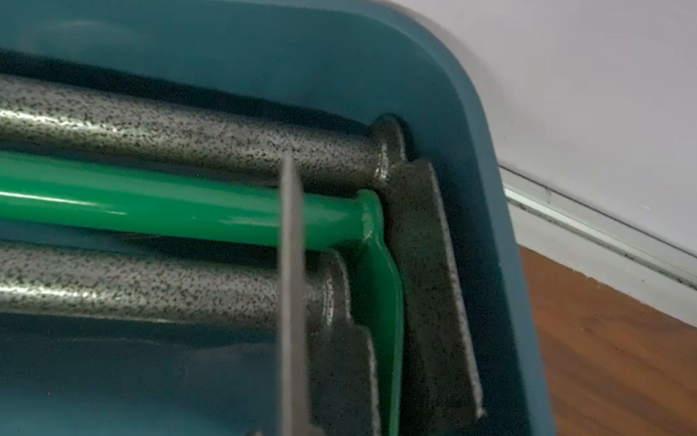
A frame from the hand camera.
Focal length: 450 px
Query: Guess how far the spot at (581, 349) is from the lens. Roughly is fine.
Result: roughly 23 cm
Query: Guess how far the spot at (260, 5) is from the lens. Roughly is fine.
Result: roughly 15 cm
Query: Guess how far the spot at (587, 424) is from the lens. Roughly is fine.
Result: roughly 22 cm
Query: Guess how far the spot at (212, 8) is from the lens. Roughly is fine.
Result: roughly 15 cm
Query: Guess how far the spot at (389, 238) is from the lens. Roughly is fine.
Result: roughly 17 cm
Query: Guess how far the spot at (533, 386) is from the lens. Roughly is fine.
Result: roughly 13 cm
